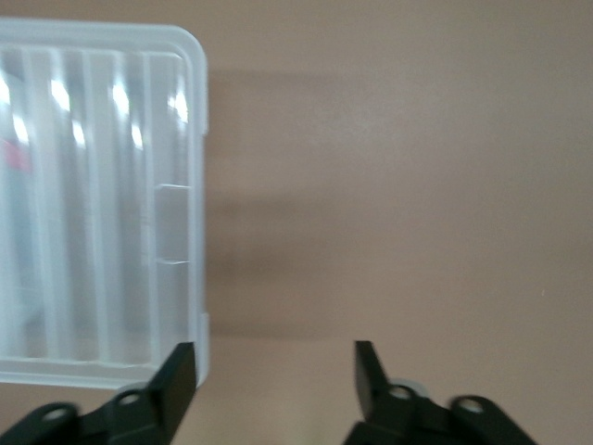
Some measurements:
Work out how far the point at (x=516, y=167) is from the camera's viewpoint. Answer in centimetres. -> Estimated at 52.9 cm.
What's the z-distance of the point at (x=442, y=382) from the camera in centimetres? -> Roughly 59.5 cm.
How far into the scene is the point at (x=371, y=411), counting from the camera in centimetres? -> The point at (x=371, y=411) sits about 10.6 cm away.
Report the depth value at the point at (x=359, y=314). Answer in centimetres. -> 57.7 cm, roughly.
